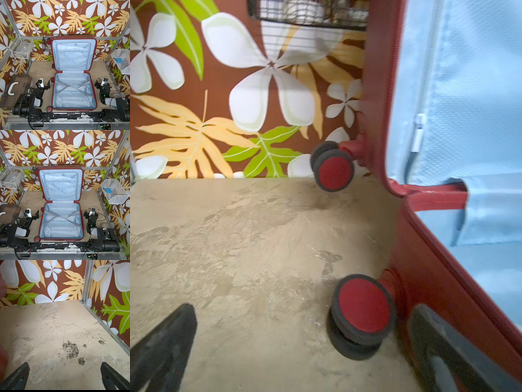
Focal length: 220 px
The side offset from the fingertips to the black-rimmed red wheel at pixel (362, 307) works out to 5.4 cm to the right.
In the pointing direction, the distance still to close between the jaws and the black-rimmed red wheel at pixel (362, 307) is 6.9 cm.
